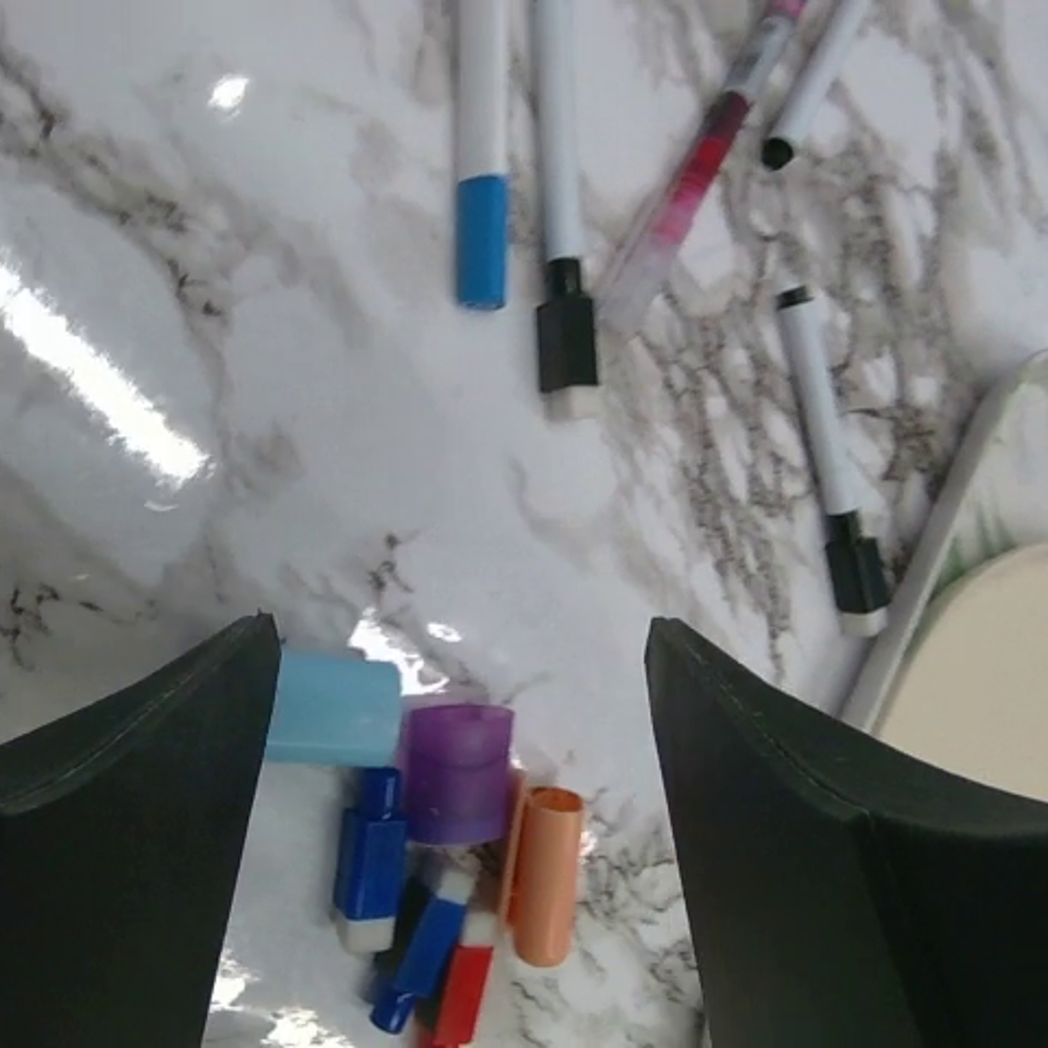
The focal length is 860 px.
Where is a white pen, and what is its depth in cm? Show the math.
Location: (854, 557)
Opposite edges: (790, 282), (871, 636)
Span in pixels = sqrt((871 - 790)**2 + (636 - 282)**2) = 363 px
Real span ~ 11.3 cm
Distance from the camera = focal length * real span / span in pixels = 860 * 11.3 / 363 = 26.8 cm
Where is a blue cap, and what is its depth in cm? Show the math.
Location: (481, 197)
Opposite edges: (482, 175), (482, 308)
Span in pixels = 308 - 175 = 133 px
Real span ~ 3.2 cm
Distance from the camera = focal length * real span / span in pixels = 860 * 3.2 / 133 = 20.7 cm
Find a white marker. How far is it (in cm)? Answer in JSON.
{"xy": [815, 64], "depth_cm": 26.0}
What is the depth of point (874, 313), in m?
0.285
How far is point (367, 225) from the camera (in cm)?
20.1
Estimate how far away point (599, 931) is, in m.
0.238
